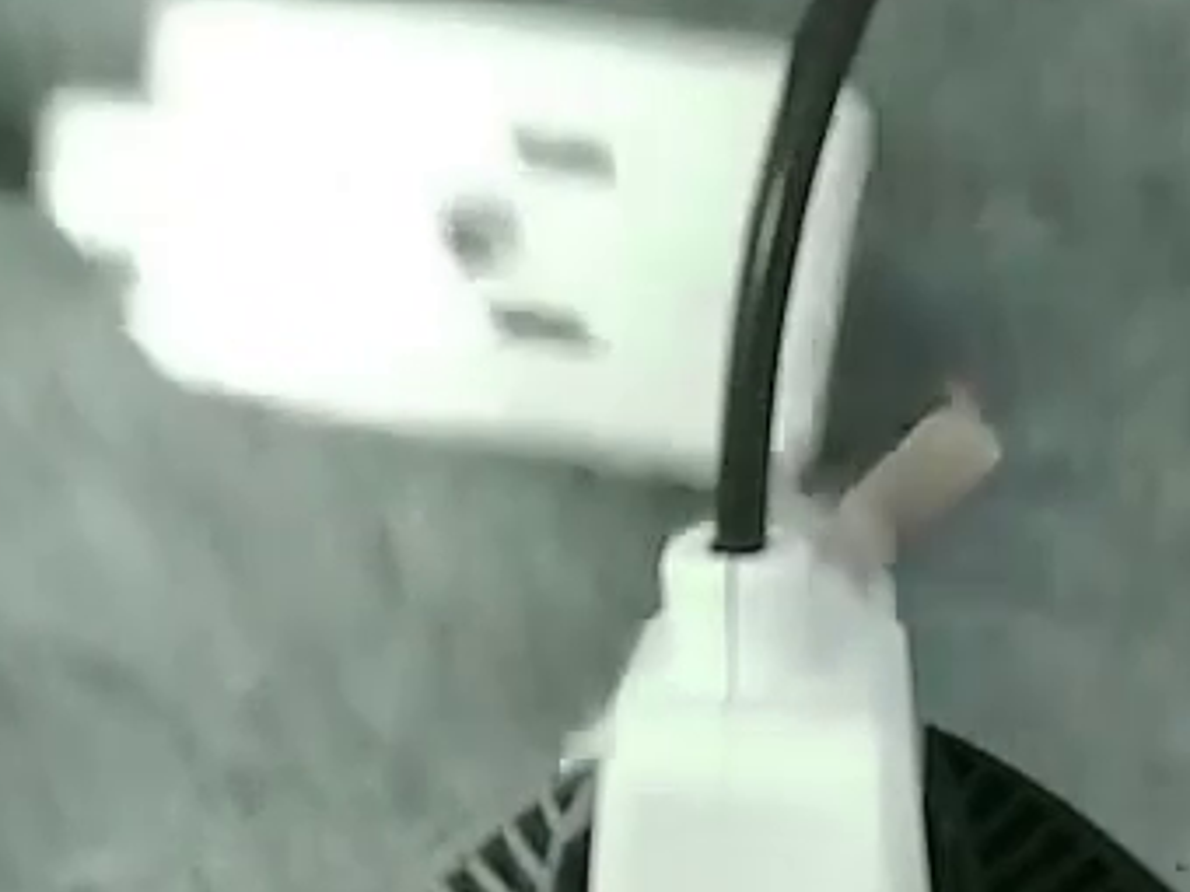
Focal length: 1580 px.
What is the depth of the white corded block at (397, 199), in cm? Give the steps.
Actual size: about 2.9 cm
Edges: (360, 421), (431, 0)
Size in the image = sqrt((431 - 360)^2 + (421 - 0)^2) = 427 px
Depth = focal length * actual size / size in the image = 1580 * 2.9 / 427 = 10.7 cm
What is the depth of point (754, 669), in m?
0.106
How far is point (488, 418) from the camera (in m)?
0.112
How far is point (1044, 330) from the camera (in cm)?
13.6
